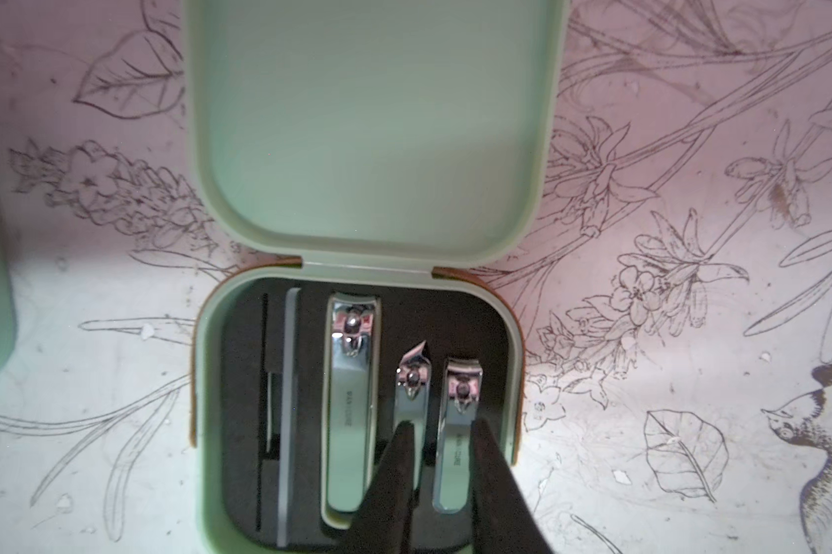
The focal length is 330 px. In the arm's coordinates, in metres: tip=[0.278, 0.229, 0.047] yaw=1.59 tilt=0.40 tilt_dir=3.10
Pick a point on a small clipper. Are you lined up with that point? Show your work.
Small clipper: pixel (465, 373)
Spot straight below the gripper: (444, 398)
Offset right in the picture ≈ 0.007 m
Offset up in the picture ≈ 0.009 m
Picture right, in the arm's axes = (cos(yaw), sin(yaw)) = (cos(1.59), sin(1.59)) = (-0.019, 1.000)
Picture up, in the arm's axes = (-sin(yaw), cos(yaw)) = (-1.000, -0.019)
Move = offset right × picture right + offset up × picture up = 0.007 × (-0.019, 1.000) + 0.009 × (-1.000, -0.019) = (-0.009, 0.007) m
Goal = tip + move = (0.278, 0.229) + (-0.009, 0.007) = (0.269, 0.236) m
Distance to move = √((-0.009)² + 0.007²) = 0.011 m
Lined up (within 0.02 m)? 0.011 < 0.02, so yes
